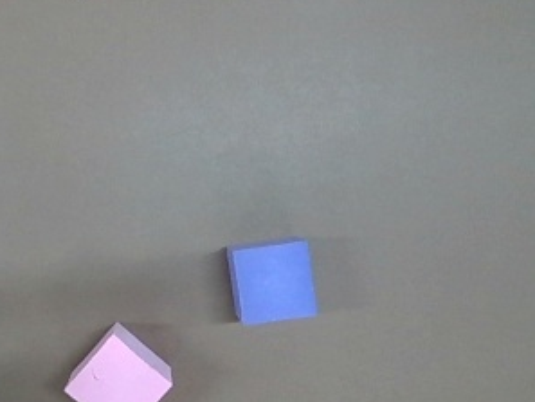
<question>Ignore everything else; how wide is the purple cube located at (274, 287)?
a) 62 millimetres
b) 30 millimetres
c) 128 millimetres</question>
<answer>a) 62 millimetres</answer>
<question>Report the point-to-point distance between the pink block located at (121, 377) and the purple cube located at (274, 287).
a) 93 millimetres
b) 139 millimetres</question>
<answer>b) 139 millimetres</answer>
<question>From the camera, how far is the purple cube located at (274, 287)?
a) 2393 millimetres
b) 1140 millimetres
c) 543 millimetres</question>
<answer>c) 543 millimetres</answer>
